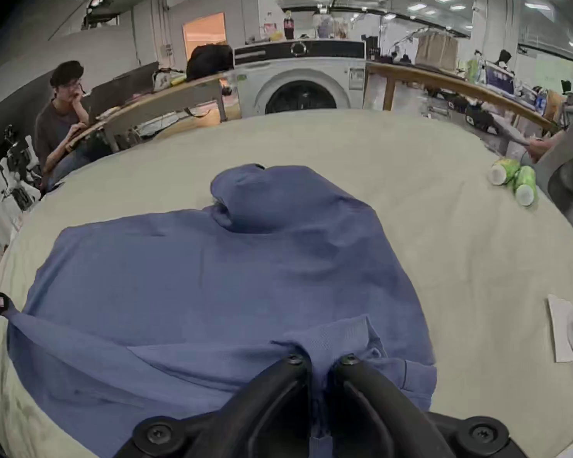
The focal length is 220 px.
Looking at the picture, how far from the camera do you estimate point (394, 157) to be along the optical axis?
0.312 metres

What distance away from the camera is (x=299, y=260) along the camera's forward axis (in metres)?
0.175

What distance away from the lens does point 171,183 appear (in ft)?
1.178

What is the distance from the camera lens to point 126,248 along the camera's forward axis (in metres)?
0.215

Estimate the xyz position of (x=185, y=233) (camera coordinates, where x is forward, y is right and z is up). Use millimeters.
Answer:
(220, -107, -3)

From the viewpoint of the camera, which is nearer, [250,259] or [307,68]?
[250,259]

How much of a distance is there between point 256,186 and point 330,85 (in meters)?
0.943

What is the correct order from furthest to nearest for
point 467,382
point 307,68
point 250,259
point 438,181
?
1. point 307,68
2. point 438,181
3. point 250,259
4. point 467,382

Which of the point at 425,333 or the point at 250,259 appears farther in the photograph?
the point at 250,259

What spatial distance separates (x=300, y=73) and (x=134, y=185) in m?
0.827

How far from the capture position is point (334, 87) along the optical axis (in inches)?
34.46

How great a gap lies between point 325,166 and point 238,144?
8.36 inches

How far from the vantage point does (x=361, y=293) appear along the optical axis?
0.476ft

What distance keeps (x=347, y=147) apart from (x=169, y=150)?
44.3 cm

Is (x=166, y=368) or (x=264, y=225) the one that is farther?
(x=264, y=225)

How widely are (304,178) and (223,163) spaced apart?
0.227 meters

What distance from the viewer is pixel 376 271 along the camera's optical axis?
152 mm

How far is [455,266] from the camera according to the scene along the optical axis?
160 mm

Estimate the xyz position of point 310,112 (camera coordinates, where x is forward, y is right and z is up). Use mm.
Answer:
(549, 57, 320)

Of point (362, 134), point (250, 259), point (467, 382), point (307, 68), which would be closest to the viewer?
point (467, 382)

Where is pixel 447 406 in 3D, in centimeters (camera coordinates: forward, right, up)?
(8.5, 10.4, -11.9)

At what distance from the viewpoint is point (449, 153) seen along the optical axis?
12.53 inches

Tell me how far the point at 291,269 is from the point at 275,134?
35.4 centimetres
